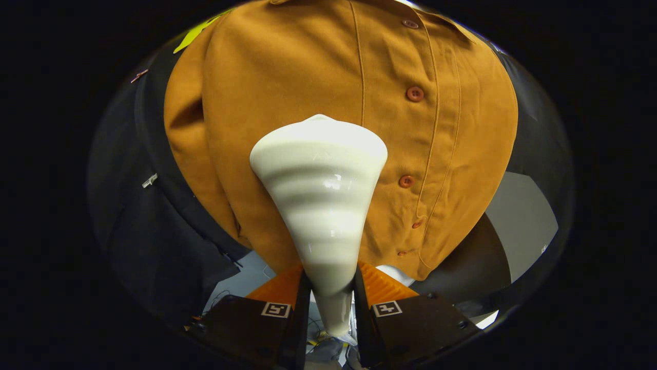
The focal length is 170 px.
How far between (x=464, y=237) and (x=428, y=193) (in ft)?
0.48

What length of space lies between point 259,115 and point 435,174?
0.18m

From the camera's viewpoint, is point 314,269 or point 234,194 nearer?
point 314,269

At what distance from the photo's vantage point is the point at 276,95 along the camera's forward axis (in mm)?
98

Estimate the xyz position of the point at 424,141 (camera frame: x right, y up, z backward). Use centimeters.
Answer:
(8.4, 5.3, -13.0)

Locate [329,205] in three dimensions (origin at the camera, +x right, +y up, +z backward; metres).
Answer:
(-0.002, -0.010, -0.110)

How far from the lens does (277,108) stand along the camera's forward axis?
10.5cm

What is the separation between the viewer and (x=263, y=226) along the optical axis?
0.559ft

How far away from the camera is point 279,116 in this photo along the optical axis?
4.34 inches

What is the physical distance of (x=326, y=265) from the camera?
10.7 cm

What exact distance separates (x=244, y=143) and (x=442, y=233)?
0.927ft

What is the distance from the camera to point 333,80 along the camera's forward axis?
0.318ft

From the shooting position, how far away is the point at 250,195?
0.484 ft

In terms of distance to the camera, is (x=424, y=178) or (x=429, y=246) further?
(x=429, y=246)

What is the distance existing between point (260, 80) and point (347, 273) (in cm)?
17.4

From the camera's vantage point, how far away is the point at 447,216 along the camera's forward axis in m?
0.19

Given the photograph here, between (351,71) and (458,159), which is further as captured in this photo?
(458,159)

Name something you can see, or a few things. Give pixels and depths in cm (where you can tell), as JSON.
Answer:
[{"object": "mustard-brown shirt", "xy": [287, 77], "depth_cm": 9.0}, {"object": "small clip", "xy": [150, 181]}, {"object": "button placket", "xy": [414, 94], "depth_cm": 10.2}, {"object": "dark cloth backdrop", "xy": [138, 226]}]
